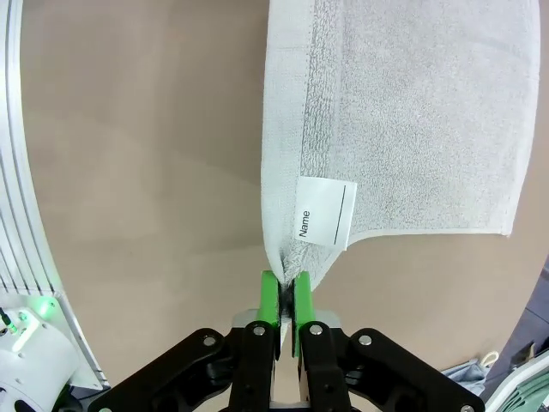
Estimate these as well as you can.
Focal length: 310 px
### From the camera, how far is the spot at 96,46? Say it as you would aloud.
Seventeen centimetres.

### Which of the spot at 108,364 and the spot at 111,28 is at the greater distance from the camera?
The spot at 108,364.

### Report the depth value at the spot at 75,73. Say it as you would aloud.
Eighteen centimetres.

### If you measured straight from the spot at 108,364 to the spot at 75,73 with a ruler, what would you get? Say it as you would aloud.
Thirty centimetres.

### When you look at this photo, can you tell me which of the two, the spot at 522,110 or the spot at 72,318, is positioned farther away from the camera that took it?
The spot at 72,318.

